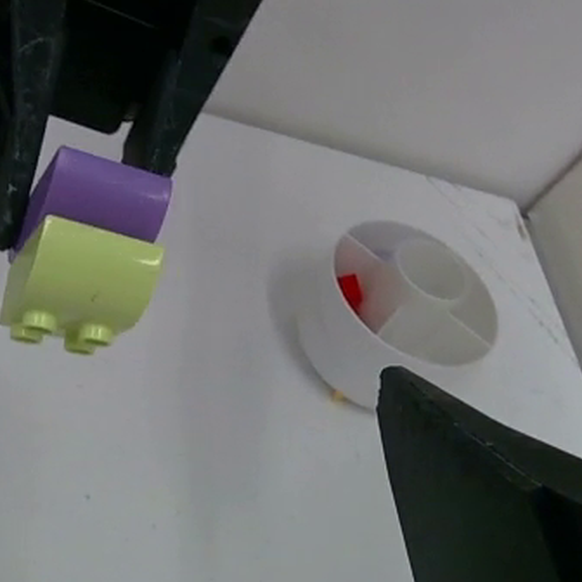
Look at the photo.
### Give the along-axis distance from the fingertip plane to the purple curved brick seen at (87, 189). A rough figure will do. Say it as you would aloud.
five centimetres

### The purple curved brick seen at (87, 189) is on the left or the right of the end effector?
left

